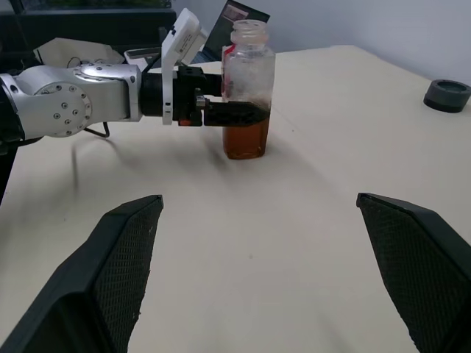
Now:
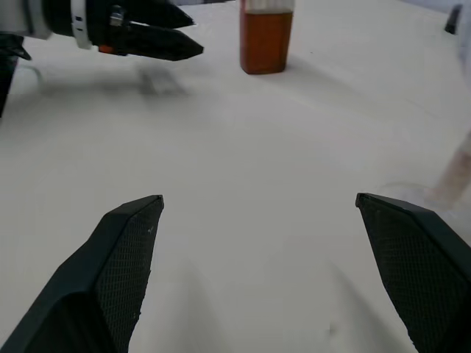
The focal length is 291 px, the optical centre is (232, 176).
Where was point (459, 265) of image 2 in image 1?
on the gripper
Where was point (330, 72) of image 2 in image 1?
[308, 157]
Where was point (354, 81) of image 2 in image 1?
[329, 170]
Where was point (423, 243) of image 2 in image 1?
on the gripper
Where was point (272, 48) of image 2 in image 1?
[253, 137]
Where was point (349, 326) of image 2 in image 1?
out of view
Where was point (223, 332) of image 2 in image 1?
out of view
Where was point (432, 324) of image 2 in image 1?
on the gripper
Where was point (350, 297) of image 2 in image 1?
out of view
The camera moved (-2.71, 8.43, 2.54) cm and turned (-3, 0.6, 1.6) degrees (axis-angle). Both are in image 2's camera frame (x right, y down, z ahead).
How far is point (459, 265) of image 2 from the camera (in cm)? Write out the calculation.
Match in image 1: it moves with the camera, so can't triangulate
Depth ≈ 6.0 cm
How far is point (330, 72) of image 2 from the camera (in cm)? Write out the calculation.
Match in image 1: (308, 157)
Lens distortion: small
Corrected for the turn = (308, 157) rotated by (3, -0.6, -1.6) degrees = (304, 140)
Parallax in y = 140 − 72 = 68 px
Pixels from centre = 140 − 176 = -36 px
Depth = (focal length × move down − pixels from centre × move ahead) / parallax = (291 × 8.43 − (-36) × 2.54) / 68 = (2453.13 − (-91.44)) / 68 = 2544.57 / 68 = 37.4 cm
